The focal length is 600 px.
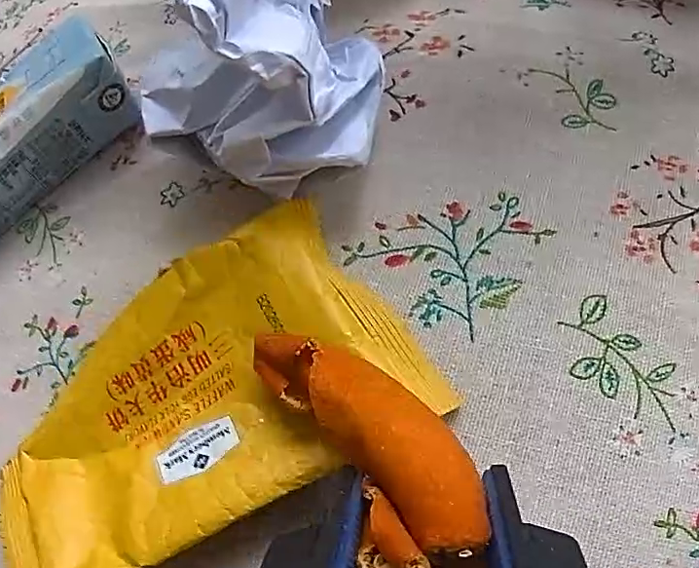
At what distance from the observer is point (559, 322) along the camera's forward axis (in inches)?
5.83

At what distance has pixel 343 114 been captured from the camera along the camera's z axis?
0.529 ft

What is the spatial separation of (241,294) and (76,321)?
0.07 meters

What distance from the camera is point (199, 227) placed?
186 millimetres

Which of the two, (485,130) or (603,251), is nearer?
(603,251)

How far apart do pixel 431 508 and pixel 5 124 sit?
18.8 centimetres

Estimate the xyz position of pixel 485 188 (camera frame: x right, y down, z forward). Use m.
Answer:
(0.039, -0.028, 0.170)

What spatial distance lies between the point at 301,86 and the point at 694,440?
0.13 metres

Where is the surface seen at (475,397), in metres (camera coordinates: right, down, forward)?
(0.031, 0.028, 0.145)

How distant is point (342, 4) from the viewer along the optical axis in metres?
0.22

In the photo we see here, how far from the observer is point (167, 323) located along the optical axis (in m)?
0.16

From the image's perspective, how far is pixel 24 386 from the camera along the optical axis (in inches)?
6.94

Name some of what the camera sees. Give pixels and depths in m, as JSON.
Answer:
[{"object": "crumpled paper ball", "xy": [263, 33], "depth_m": 0.137}, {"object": "light-blue milk carton", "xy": [10, 160], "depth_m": 0.187}, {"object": "curled orange peel", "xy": [389, 423], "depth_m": 0.110}, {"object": "yellow wrapper", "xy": [195, 403], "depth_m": 0.154}]

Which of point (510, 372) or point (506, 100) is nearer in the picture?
point (510, 372)

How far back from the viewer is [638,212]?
0.16 m

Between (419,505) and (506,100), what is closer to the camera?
(419,505)

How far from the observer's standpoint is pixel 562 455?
0.13m

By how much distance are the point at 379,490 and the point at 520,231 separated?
87 mm
